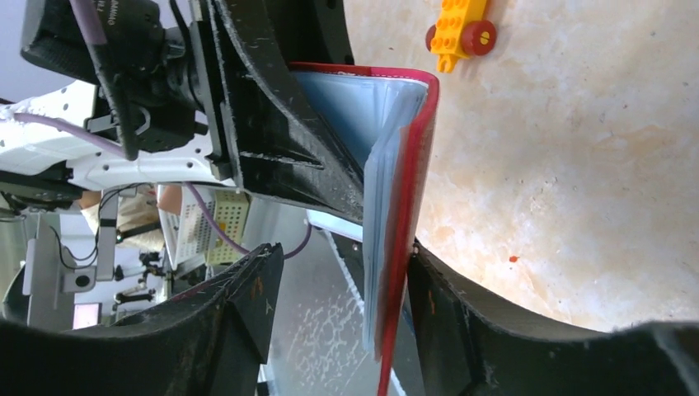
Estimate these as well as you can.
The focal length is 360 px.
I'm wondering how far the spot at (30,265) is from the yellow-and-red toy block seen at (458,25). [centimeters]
63.5
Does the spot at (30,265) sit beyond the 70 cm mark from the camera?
No.
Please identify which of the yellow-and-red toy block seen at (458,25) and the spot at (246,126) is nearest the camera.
spot at (246,126)
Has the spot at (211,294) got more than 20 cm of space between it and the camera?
No.
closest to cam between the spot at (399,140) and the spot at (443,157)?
spot at (399,140)
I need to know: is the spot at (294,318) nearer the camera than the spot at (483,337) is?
No.
